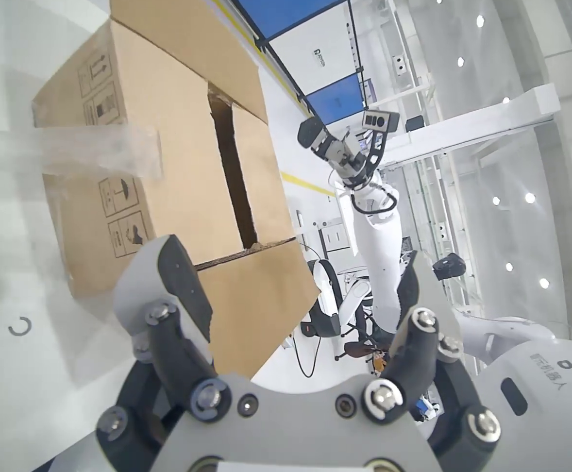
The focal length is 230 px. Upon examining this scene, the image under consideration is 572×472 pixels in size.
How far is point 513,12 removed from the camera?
3.16m

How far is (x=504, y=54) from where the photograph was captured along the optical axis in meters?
3.61

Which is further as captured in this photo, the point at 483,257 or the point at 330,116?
the point at 483,257

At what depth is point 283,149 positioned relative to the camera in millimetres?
2923

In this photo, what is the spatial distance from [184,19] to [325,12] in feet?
10.04

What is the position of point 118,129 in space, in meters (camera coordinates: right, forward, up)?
(-0.140, 0.195, 0.089)

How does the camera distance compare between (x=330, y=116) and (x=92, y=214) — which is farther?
(x=330, y=116)

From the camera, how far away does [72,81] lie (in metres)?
0.21

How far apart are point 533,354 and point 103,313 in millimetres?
603

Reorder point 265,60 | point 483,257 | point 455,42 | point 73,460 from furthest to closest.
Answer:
point 483,257, point 455,42, point 265,60, point 73,460

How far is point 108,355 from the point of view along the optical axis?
274 millimetres

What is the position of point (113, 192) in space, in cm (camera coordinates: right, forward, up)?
(-15.5, 21.1, 3.9)

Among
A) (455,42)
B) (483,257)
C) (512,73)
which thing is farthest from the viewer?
(483,257)

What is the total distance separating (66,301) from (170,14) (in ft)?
1.09

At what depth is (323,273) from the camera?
2.13 meters

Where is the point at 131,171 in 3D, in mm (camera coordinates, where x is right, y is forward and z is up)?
(-128, 195, 54)

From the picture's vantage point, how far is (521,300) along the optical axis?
181.64 inches

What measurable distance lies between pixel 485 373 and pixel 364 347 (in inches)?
106.70

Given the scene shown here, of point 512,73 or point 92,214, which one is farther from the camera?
point 512,73

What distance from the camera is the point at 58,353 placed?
0.23 metres

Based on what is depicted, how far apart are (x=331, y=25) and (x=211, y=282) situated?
3.42 metres

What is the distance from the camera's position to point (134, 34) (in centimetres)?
20.5

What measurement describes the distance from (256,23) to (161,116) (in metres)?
3.05
